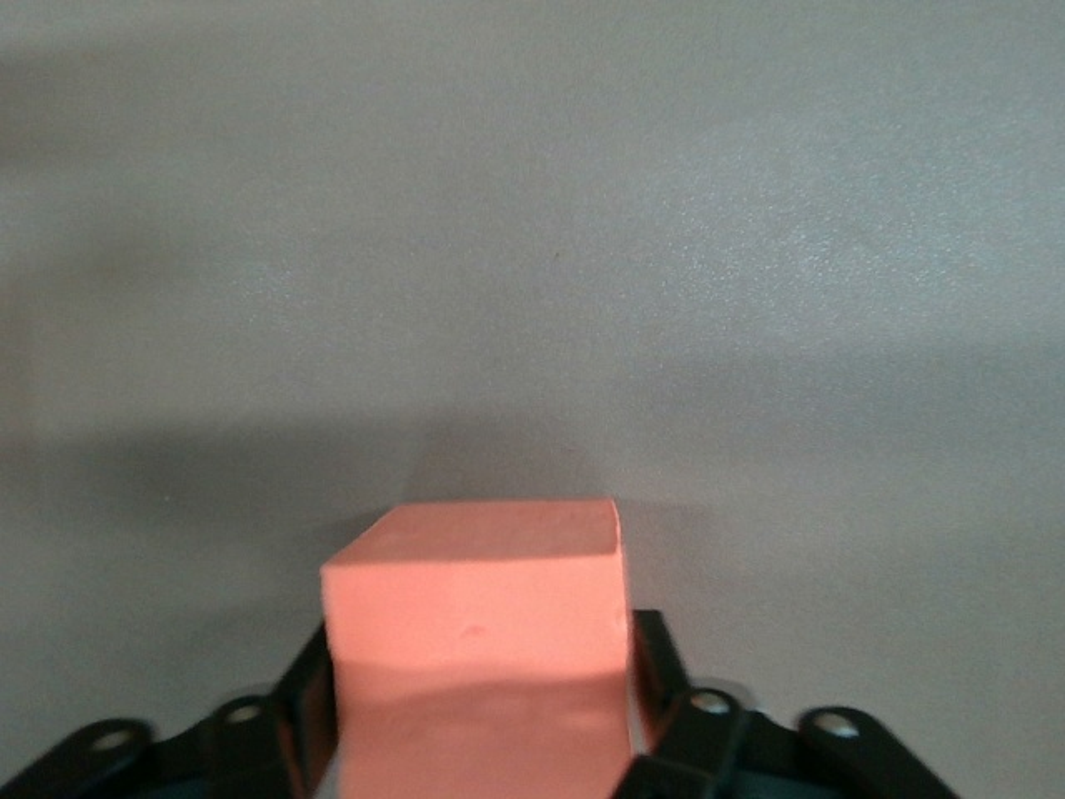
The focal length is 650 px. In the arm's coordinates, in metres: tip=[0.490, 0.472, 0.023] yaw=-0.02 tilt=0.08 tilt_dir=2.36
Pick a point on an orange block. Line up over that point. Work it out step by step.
Orange block: at (475, 601)
Spot straight below the gripper: (494, 636)
Offset right in the picture ≈ 0.002 m
Offset up in the picture ≈ 0.024 m
Picture right, in the arm's axes = (cos(yaw), sin(yaw)) = (cos(-0.02), sin(-0.02)) = (1.000, -0.020)
Picture up, in the arm's axes = (-sin(yaw), cos(yaw)) = (0.020, 1.000)
Move = offset right * picture right + offset up * picture up = 0.002 * (1.000, -0.020) + 0.024 * (0.020, 1.000) = (0.002, 0.024) m
New position = tip + move = (0.490, 0.472) + (0.002, 0.024) = (0.492, 0.496) m
Length of the move = sqrt(0.002^2 + 0.024^2) = 0.024 m
Already lined up (within 0.02 m)? 0.024 >= 0.02, so no
